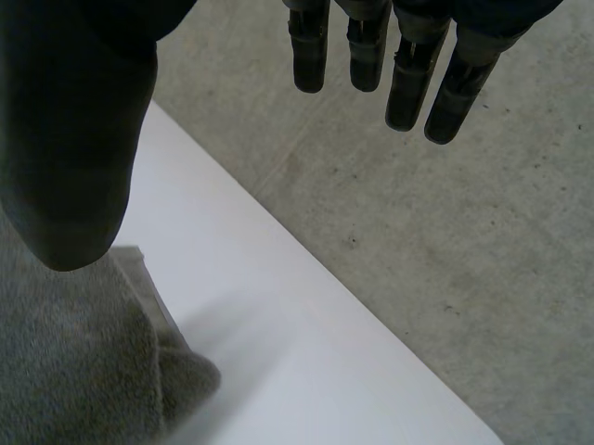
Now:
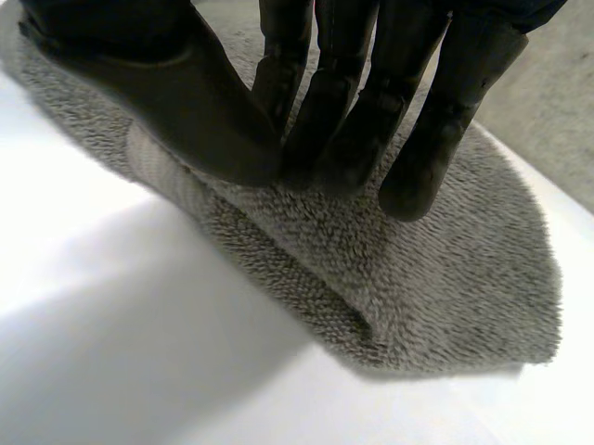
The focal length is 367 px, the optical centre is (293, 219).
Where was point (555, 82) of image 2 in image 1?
[319, 186]
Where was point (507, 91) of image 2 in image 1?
[288, 189]
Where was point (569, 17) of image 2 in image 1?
[323, 141]
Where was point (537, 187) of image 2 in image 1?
[306, 270]
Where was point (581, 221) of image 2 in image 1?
[336, 298]
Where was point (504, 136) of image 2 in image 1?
[288, 225]
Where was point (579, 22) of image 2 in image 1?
[329, 146]
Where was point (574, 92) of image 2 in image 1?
[331, 196]
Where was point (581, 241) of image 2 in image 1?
[327, 317]
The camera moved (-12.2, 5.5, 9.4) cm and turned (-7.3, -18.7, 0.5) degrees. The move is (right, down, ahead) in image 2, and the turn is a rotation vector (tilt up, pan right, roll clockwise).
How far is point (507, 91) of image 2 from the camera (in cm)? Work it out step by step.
Same point in image 1: (288, 189)
Lens distortion: small
Corrected for the turn = (288, 189) rotated by (7.3, 18.7, -0.5) degrees = (412, 137)
Disparity in x = 412 − 507 = -95 px
Pixels from centre = 412 − 293 = 119 px
Depth = (focal length × move right − pixels from centre × move ahead) ÷ disparity = (367 × (-12.2) − 119 × 9.4) ÷ (-95) = (-4477.4 − 1118.6) ÷ (-95) = -5596 ÷ (-95) = 58.9 cm
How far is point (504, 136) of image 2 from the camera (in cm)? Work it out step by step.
Same point in image 1: (288, 225)
Lens distortion: small
Corrected for the turn = (288, 225) rotated by (7.3, 18.7, -0.5) degrees = (412, 176)
Disparity in x = 412 − 504 = -92 px
Pixels from centre = 412 − 293 = 119 px
Depth = (focal length × move right − pixels from centre × move ahead) ÷ disparity = (367 × (-12.2) − 119 × 9.4) ÷ (-92) = (-4477.4 − 1118.6) ÷ (-92) = -5596 ÷ (-92) = 60.8 cm
